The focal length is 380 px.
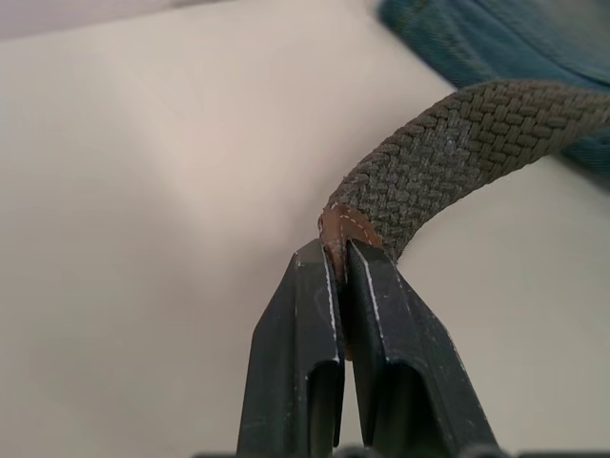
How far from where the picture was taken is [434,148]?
120 millimetres

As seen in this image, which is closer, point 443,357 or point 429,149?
point 443,357

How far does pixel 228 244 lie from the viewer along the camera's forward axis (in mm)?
117

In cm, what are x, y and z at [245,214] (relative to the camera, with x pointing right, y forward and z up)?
(-1.9, 12.4, 0.5)

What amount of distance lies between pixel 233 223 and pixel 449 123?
76 mm

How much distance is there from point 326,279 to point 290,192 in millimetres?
63

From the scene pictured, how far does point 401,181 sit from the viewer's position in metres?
0.12

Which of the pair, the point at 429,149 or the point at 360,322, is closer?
the point at 360,322

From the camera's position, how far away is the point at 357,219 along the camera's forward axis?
0.340 ft

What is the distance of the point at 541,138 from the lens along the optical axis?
119mm

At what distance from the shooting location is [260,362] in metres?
0.06

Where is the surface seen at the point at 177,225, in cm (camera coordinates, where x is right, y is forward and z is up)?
(-3.9, 11.7, 0.1)

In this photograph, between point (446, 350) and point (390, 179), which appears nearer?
point (446, 350)

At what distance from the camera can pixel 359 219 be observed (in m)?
0.10

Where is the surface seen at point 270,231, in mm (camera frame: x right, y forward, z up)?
(-11, 123, -1)

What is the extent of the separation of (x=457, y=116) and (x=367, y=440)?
0.324ft

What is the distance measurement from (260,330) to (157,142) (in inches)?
3.48

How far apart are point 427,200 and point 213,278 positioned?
0.231 ft

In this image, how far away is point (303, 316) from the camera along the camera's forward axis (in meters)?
0.07

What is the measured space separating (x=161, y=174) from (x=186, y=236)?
0.080 feet

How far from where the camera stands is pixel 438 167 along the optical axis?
0.411 feet
